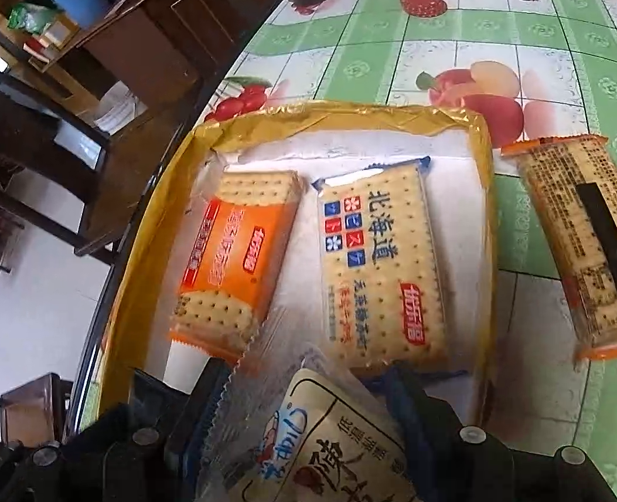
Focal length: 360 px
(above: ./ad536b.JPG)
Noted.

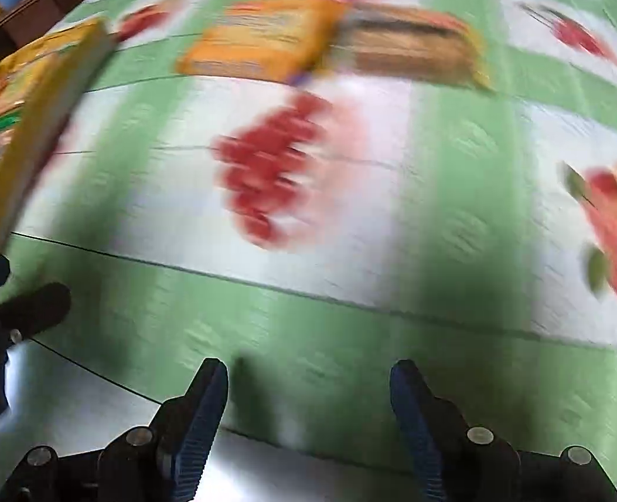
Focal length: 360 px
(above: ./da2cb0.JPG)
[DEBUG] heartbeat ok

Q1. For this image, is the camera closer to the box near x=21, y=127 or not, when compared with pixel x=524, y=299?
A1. no

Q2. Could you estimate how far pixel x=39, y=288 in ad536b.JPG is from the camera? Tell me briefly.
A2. The camera is 1735 millimetres from pixel x=39, y=288 in ad536b.JPG.

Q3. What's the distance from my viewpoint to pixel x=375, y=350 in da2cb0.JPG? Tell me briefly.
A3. Pixel x=375, y=350 in da2cb0.JPG sits about 125 millimetres away.

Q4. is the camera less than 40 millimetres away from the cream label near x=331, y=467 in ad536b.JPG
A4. no

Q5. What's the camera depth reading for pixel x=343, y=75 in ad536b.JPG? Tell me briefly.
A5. Depth: 262 millimetres.

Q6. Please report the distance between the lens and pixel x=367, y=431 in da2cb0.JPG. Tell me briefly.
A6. It's about 113 millimetres away.

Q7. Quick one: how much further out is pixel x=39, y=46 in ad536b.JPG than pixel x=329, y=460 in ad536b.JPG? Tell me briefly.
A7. By about 1039 millimetres.

